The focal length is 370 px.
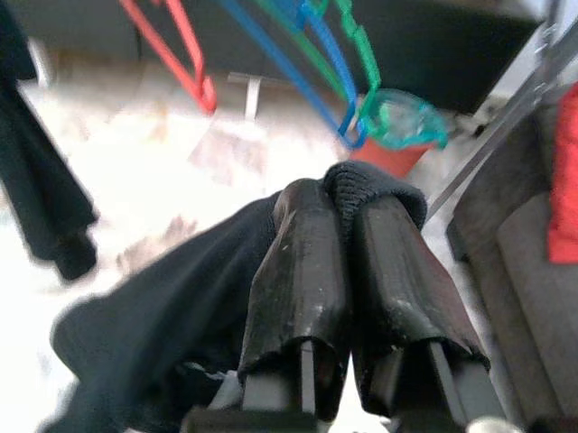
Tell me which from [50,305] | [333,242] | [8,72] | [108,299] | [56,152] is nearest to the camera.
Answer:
[333,242]

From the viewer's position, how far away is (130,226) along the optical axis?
1.025m

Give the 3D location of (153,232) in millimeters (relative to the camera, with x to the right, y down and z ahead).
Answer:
(-384, 57, 1029)

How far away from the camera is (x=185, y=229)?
105.5 centimetres

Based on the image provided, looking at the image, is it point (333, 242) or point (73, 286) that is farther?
point (73, 286)

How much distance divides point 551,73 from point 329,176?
580 millimetres

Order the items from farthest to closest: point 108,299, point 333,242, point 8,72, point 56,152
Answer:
point 56,152 → point 8,72 → point 108,299 → point 333,242

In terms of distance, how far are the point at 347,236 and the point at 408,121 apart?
118.4 centimetres

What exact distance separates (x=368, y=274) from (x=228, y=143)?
1291 mm

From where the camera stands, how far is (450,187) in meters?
0.692

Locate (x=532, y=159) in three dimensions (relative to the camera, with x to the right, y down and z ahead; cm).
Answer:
(58.1, -12.6, 86.9)

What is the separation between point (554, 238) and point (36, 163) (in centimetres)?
95.6

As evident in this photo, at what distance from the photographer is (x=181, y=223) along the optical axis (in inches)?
41.99

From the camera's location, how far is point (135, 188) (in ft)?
3.647

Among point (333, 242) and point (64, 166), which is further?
point (64, 166)

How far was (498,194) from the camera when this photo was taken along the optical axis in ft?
3.173

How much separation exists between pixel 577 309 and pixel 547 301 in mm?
56

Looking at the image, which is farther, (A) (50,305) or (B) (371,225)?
(A) (50,305)

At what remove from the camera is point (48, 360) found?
79.9 cm

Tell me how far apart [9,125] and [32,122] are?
0.160ft

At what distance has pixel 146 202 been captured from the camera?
3.567 ft

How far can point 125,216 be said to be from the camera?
1045 mm

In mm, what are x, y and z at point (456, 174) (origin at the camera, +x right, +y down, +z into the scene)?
(309, -69, 674)
